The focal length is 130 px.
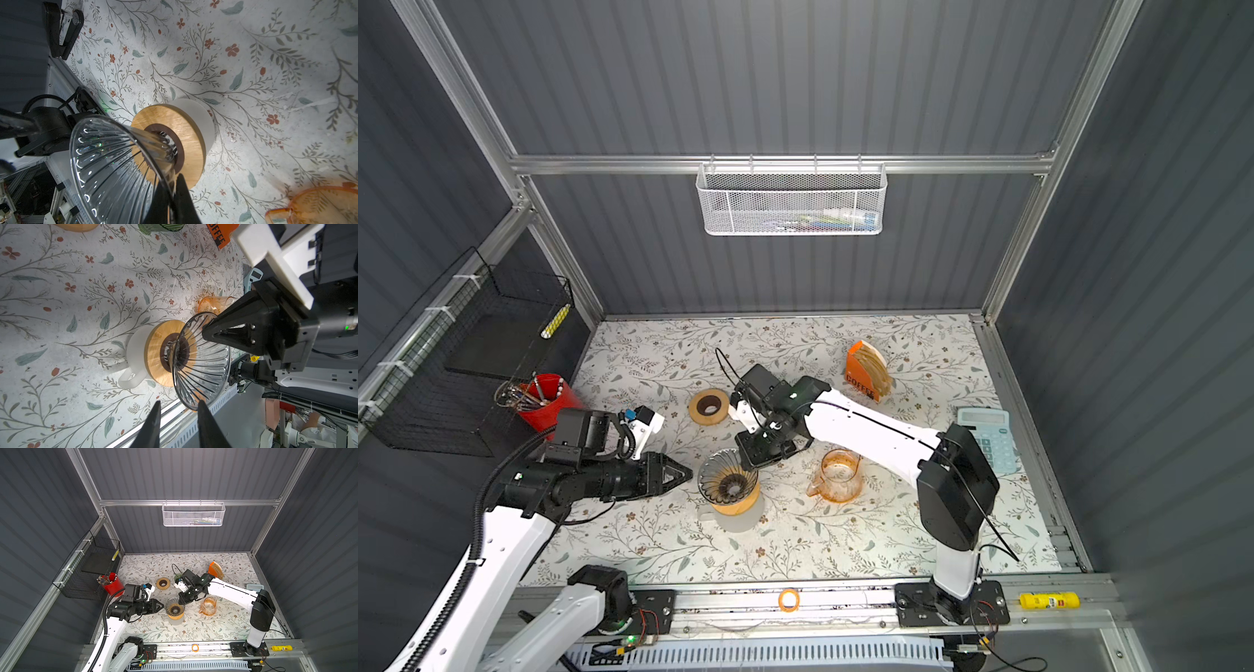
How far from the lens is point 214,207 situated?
0.770 feet

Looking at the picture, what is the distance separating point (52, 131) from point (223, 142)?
0.310 metres

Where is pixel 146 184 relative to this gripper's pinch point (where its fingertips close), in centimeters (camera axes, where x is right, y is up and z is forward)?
(-2.7, -2.5, 4.0)

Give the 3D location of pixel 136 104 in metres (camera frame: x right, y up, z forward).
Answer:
(-0.082, 0.010, 0.283)

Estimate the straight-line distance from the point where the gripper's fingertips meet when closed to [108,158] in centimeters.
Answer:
7.2

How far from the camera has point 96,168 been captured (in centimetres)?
12.4

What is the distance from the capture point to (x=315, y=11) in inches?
5.37

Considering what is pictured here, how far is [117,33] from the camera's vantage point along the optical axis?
0.274 m

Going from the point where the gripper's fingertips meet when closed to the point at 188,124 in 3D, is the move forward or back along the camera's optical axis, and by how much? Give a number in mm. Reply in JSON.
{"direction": "forward", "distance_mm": 29}

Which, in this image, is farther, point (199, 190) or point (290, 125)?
point (199, 190)

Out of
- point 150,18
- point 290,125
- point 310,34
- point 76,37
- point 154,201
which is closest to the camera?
point 154,201

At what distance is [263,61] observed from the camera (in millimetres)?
165

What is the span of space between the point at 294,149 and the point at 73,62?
531mm

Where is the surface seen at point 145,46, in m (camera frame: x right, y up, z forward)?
(-0.053, 0.116, 0.246)

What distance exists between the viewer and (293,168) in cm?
16.9

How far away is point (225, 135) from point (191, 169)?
0.330 feet

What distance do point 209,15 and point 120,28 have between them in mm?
186

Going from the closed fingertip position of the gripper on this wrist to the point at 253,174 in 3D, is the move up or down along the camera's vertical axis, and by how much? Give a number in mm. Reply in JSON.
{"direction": "down", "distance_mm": 45}

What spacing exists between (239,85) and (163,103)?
0.135m

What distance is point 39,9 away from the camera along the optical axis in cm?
35.3

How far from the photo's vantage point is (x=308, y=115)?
15.3 centimetres

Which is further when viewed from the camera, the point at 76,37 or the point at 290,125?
the point at 76,37

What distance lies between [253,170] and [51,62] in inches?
25.60

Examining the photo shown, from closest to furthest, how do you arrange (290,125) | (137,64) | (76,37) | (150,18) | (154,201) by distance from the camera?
(154,201) < (290,125) < (150,18) < (137,64) < (76,37)

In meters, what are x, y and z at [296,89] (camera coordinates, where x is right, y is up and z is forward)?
(0.153, 0.023, 0.154)

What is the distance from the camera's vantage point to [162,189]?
7.3 cm

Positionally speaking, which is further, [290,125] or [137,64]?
[137,64]
